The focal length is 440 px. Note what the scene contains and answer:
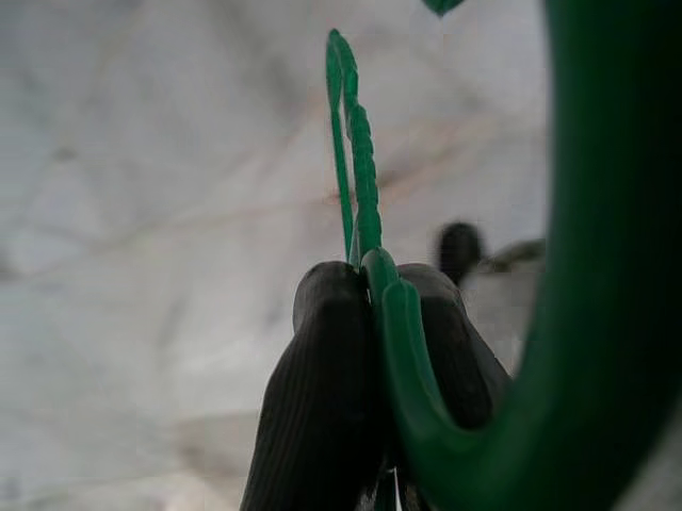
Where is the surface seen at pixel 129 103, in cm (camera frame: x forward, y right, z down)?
(73.7, -36.7, -25.7)

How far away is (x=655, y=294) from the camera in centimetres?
7.1

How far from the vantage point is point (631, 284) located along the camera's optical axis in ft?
0.241

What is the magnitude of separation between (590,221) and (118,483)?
36.04 inches

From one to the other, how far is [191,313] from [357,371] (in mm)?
662

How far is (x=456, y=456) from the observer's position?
6.8 centimetres

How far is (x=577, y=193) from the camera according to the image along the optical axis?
0.084 metres

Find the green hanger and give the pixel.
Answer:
[362, 192]

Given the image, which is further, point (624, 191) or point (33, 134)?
point (33, 134)

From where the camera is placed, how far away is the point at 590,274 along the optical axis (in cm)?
7.7

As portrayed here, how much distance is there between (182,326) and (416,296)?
0.674m

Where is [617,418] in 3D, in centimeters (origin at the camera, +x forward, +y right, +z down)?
(6.6, 4.2, 2.6)

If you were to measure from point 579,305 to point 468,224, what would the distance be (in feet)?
1.802

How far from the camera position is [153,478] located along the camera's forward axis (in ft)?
2.443

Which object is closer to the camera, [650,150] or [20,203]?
[650,150]

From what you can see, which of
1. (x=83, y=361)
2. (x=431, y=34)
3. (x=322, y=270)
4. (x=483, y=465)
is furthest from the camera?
(x=83, y=361)

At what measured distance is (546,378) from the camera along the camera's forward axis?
72 mm

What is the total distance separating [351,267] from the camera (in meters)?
0.089
